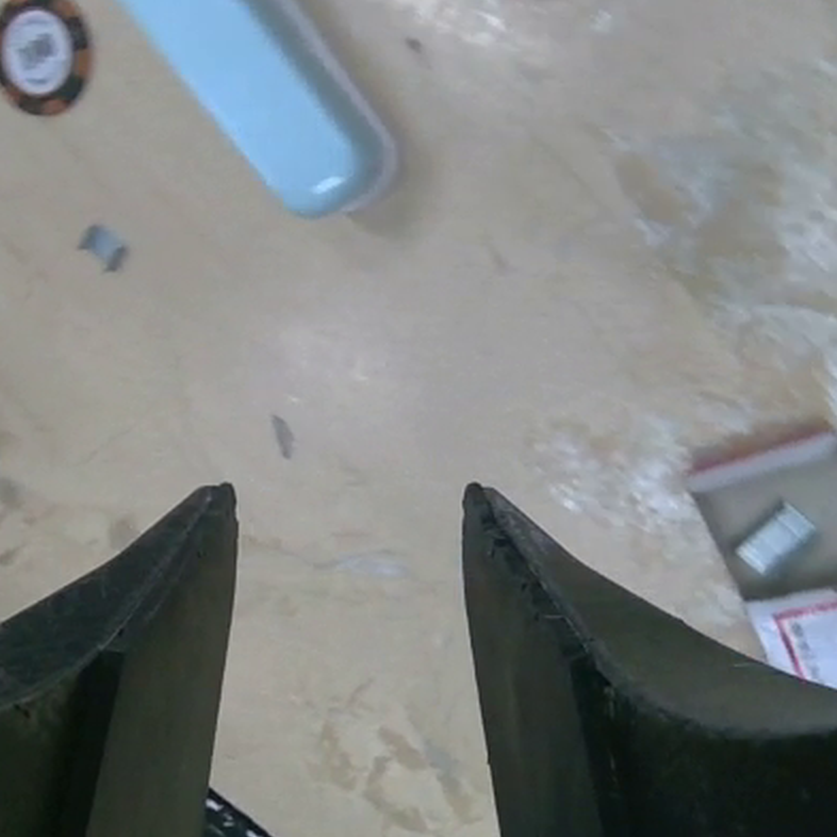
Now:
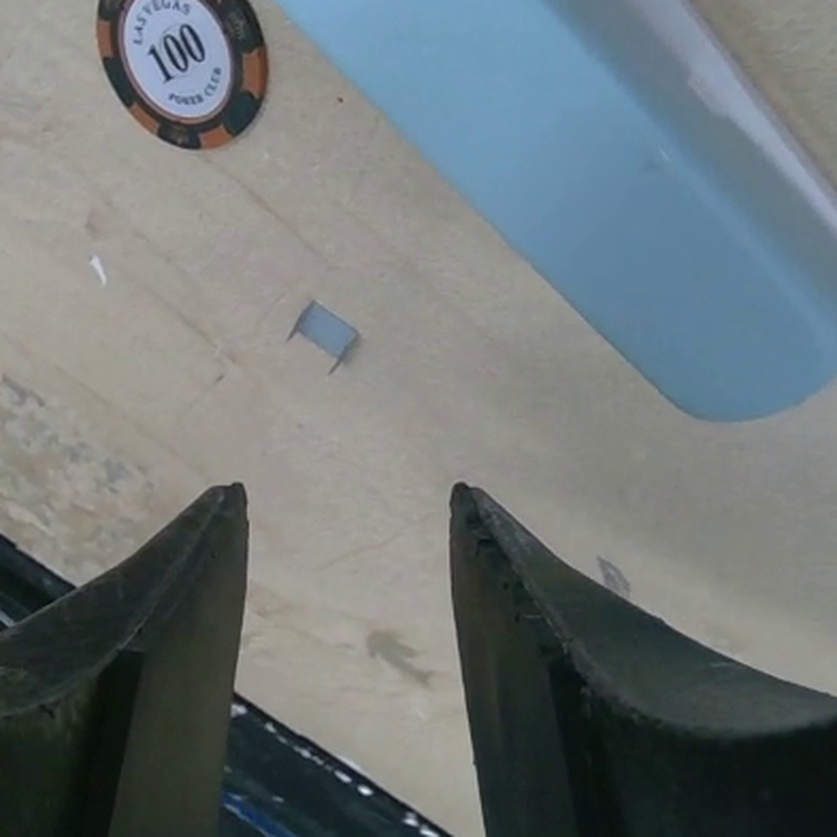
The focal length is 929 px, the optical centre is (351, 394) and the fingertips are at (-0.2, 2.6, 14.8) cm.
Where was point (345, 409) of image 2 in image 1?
[112, 310]
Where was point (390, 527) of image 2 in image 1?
[136, 411]
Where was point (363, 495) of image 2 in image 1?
[118, 385]
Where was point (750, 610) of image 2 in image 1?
[367, 441]
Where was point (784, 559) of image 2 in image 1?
[383, 392]
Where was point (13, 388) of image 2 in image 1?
out of view
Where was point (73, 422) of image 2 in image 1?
out of view
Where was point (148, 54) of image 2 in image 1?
[18, 52]
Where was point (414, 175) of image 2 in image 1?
[174, 126]
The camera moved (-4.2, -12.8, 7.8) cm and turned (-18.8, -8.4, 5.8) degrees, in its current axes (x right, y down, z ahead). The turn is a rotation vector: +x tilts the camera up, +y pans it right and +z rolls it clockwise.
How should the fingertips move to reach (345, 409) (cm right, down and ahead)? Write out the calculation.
In image 1: (112, 310)
Lens distortion: small
With the camera's turn undone = (112, 310) rotated by (18.8, 8.4, -5.8) degrees = (216, 9)
Parallax in y = 9 − 409 = -400 px
Pixels from centre = 9 − 394 = -385 px
Depth = (focal length × move down − pixels from centre × move ahead) ÷ parallax = (929 × (-12.8) − (-385) × 7.8) ÷ (-400) = (-11891.2 − (-3003)) ÷ (-400) = -8888.2 ÷ (-400) = 22.2 cm
Right of the camera = (x − centre x) × depth ÷ focal length = (345 − 351) × 22.2 ÷ 929 = -0.1 cm
Down from the camera = (y − centre y) × depth ÷ focal length = (409 − 394) × 22.2 ÷ 929 = 0.4 cm
Offset = (right, down, depth) − fingertips = (-0.1, 0.4, 22.2) − (-0.2, 2.6, 14.8) = (0.1, -2.2, 7.4) cm
Between the fingers? no
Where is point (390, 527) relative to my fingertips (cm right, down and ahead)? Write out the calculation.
In image 1: (136, 411)
Lens distortion: small
With the camera's turn undone = (136, 411) rotated by (18.8, 8.4, -5.8) degrees = (257, 116)
Parallax in y = 116 − 527 = -411 px
Pixels from centre = 116 − 394 = -278 px
Depth = (focal length × move down − pixels from centre × move ahead) ÷ parallax = (929 × (-12.8) − (-278) × 7.8) ÷ (-411) = (-11891.2 − (-2168.4)) ÷ (-411) = -9722.8 ÷ (-411) = 23.7 cm
Right of the camera = (x − centre x) × depth ÷ focal length = (390 − 351) × 23.7 ÷ 929 = 1.0 cm
Down from the camera = (y − centre y) × depth ÷ focal length = (527 − 394) × 23.7 ÷ 929 = 3.4 cm
Offset = (right, down, depth) − fingertips = (1.0, 3.4, 23.7) − (-0.2, 2.6, 14.8) = (1.2, 0.8, 8.9) cm
Between the fingers? no
